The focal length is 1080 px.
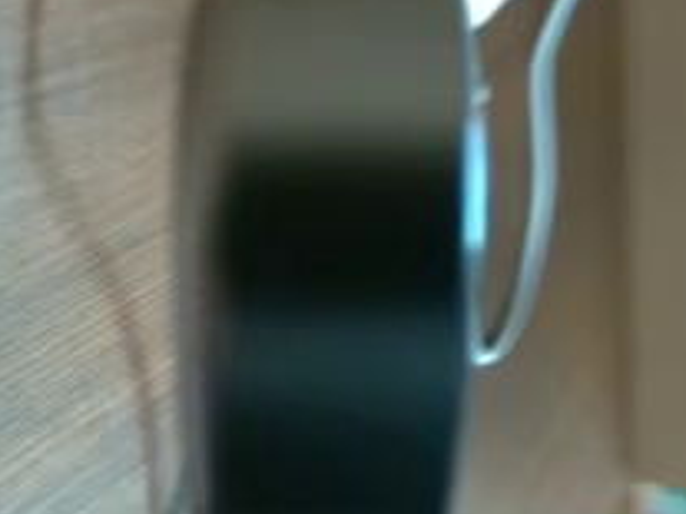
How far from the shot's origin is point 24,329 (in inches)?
11.97

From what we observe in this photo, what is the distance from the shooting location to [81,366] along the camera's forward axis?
1.070 ft

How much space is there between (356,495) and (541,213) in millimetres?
669

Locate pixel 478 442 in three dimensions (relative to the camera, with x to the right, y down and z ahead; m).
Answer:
(0.079, 0.109, 0.628)

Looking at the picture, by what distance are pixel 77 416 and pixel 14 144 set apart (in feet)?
0.280

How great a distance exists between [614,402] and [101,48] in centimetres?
68.3

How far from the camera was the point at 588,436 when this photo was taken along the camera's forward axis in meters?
0.844

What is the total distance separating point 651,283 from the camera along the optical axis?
910 millimetres

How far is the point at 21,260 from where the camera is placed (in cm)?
30.2

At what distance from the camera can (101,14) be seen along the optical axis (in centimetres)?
32.7

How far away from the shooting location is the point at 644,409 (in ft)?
3.124

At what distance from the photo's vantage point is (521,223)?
0.676m

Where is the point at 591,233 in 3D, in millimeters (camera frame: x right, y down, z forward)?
(185, -17, 813)

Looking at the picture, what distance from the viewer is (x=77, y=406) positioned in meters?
0.325

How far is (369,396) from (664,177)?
87.1 cm

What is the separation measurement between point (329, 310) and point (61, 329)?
284 millimetres

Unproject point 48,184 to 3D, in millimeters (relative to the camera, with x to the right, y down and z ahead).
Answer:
(-86, -21, 310)
